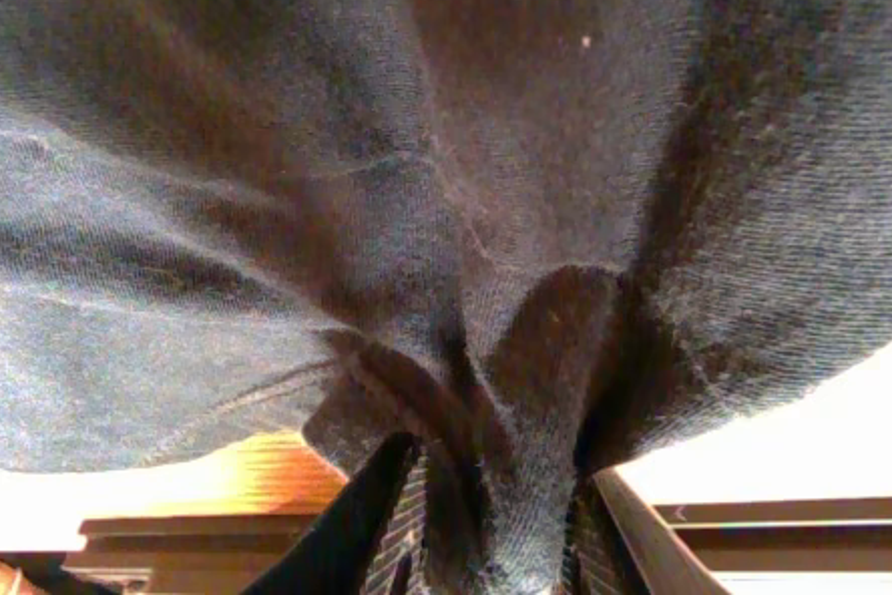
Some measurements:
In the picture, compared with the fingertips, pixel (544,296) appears higher.
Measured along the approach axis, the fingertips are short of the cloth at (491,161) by 0.7 cm.
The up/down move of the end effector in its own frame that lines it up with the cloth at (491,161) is 4.4 cm up.
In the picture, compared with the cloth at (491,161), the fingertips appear lower.
